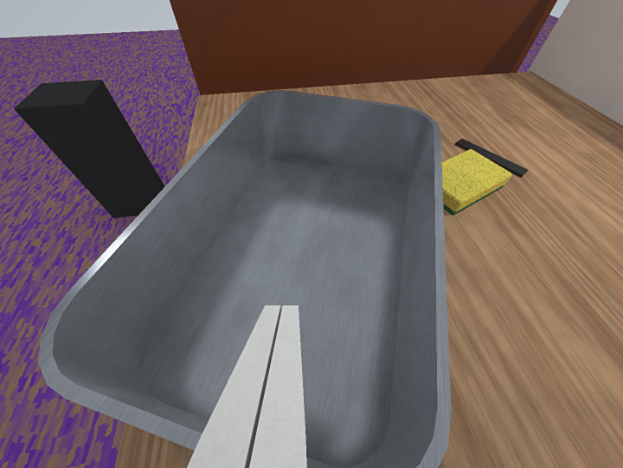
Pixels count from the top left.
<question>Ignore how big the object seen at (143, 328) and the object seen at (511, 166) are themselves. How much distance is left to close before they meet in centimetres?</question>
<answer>14.9</answer>
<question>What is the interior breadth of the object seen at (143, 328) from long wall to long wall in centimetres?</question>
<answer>22.2</answer>
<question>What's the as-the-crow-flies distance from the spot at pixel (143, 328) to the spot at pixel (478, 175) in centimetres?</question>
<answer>43.6</answer>
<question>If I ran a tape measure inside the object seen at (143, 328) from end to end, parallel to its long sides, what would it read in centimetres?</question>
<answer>34.5</answer>
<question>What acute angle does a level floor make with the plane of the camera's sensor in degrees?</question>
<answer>38</answer>
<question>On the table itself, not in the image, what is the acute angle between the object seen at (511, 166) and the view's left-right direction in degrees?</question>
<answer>50</answer>
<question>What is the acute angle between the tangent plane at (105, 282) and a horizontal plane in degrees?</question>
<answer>90</answer>
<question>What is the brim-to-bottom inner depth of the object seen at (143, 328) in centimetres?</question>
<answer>10.0</answer>
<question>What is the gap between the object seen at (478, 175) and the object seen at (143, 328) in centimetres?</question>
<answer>1.4</answer>
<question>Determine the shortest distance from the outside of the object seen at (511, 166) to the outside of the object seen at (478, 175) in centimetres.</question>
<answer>3.2</answer>
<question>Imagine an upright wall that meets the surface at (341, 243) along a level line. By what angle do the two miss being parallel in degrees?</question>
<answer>90</answer>
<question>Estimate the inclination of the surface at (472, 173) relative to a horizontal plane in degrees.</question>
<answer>0</answer>
